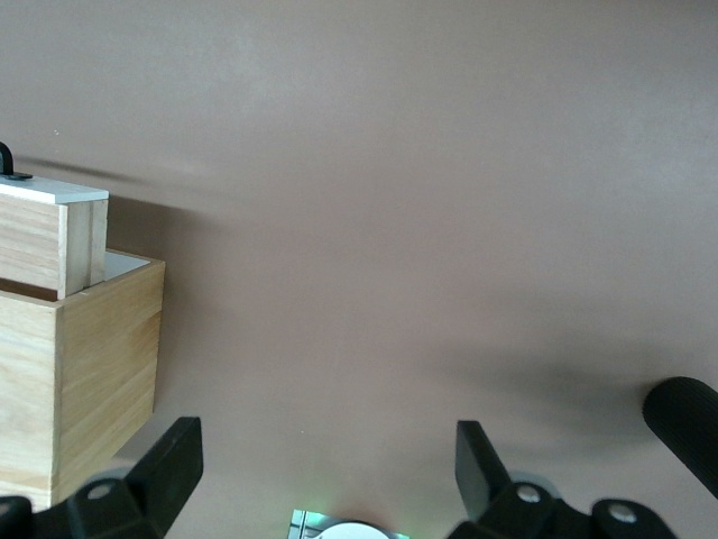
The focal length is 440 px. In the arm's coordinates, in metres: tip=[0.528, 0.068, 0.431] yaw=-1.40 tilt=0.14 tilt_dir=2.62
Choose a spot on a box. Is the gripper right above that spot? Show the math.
Box: at (80, 371)
Spot straight below the gripper: (379, 245)
Error right in the picture ≈ -0.321 m
Error up in the picture ≈ -0.114 m
Picture right, in the arm's axes = (cos(yaw), sin(yaw)) = (cos(-1.40), sin(-1.40)) = (0.170, -0.985)
Picture up, in the arm's axes = (-sin(yaw), cos(yaw)) = (0.985, 0.170)
Move = error right * picture right + error up * picture up = -0.321 * (0.170, -0.985) + (-0.114) * (0.985, 0.170) = (-0.167, 0.297) m
New position = tip + move = (0.528, 0.068) + (-0.167, 0.297) = (0.361, 0.365) m
Distance to move = sqrt((-0.167)^2 + 0.297^2) = 0.341 m
Lined up (within 0.02 m)? 0.341 >= 0.02, so no
